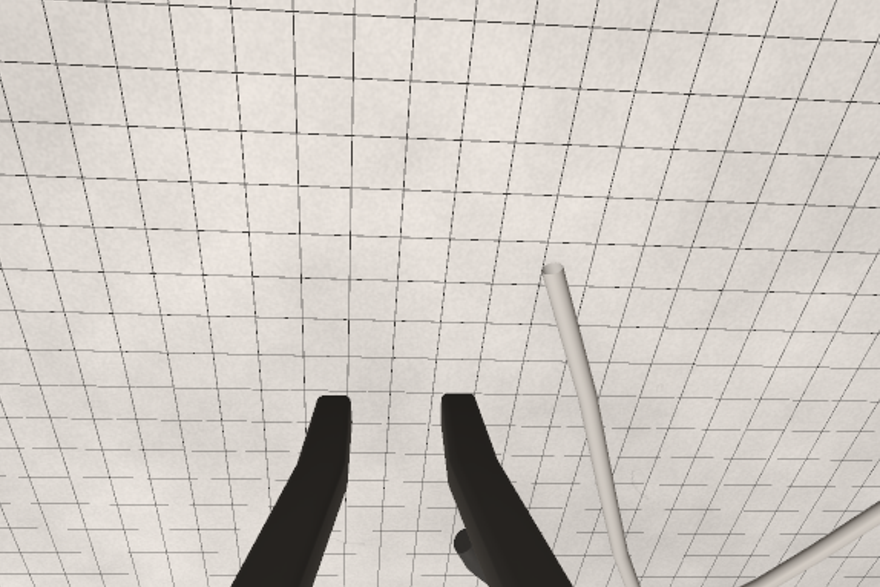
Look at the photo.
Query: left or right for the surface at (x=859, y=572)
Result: right
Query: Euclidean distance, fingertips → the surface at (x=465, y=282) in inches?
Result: 1.2 inches.
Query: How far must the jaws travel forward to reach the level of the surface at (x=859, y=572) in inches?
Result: 0.3 inches more.
